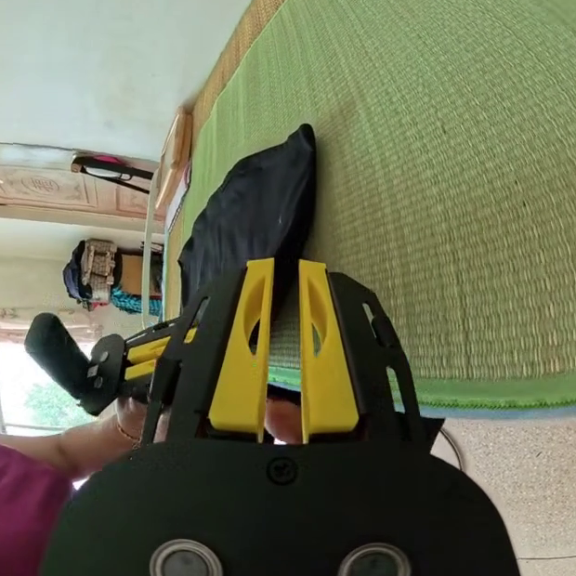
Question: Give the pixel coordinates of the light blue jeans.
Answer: I can't see the light blue jeans here.

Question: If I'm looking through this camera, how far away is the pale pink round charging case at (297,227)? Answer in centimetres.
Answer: I can't spot any pale pink round charging case.

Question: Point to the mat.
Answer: (502,142)

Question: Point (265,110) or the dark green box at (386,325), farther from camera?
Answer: I can't spot any dark green box.

